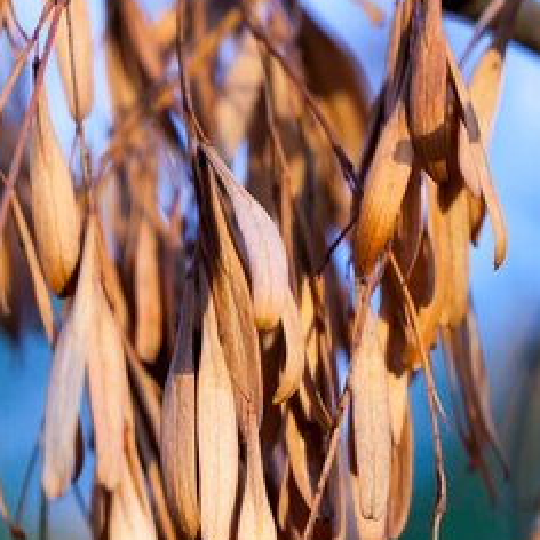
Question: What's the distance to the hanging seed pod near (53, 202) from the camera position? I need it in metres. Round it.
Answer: It's about 0.40 m away.

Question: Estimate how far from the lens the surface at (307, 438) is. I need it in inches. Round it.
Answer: It's roughly 16 in from the lens.

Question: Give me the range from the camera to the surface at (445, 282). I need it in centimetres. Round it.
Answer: The camera is 42 cm from the surface at (445, 282).

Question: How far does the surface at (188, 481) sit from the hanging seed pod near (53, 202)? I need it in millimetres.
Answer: About 50 mm, straight-line.

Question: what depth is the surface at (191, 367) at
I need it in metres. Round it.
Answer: 0.39 m, roughly.

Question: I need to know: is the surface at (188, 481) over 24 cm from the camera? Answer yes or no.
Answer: Yes

